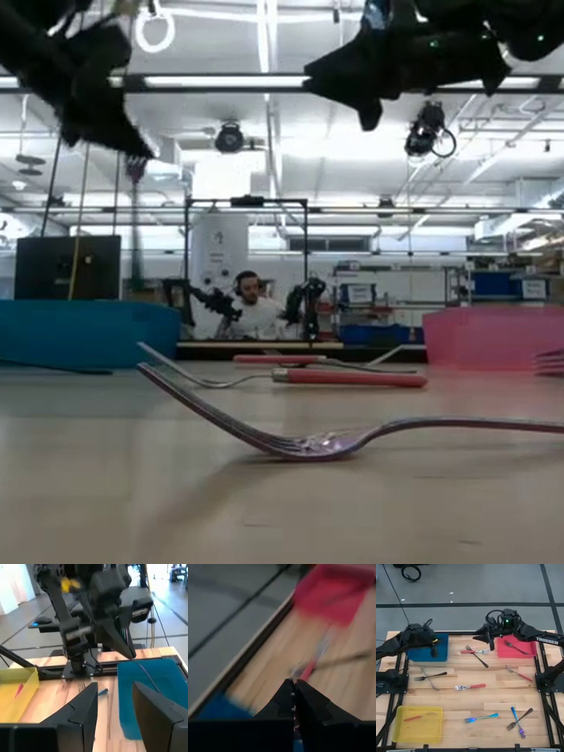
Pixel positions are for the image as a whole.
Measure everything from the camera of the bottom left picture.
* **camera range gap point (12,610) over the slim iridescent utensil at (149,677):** 4.88 meters
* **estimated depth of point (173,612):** 3.55 meters
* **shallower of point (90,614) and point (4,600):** point (90,614)
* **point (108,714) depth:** 0.48 meters
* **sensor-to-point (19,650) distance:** 2.89 meters
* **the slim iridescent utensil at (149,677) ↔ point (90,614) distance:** 0.34 meters
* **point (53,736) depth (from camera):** 0.04 meters
